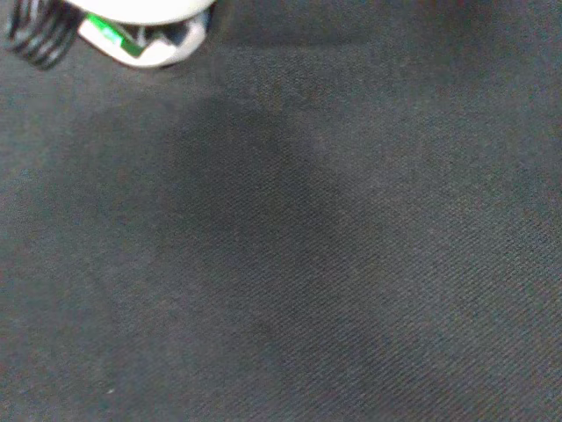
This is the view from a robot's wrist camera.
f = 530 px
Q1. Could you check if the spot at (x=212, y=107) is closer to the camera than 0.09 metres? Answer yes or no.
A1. No.

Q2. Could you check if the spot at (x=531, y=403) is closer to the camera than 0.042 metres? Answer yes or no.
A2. No.

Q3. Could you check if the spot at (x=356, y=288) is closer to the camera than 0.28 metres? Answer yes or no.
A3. Yes.

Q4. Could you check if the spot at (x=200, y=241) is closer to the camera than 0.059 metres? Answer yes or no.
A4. No.

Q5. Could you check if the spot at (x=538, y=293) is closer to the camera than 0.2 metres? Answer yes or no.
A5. Yes.

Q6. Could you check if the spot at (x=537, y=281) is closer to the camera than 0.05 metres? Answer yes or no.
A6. No.

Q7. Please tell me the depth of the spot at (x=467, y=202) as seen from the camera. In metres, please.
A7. 0.123 metres.

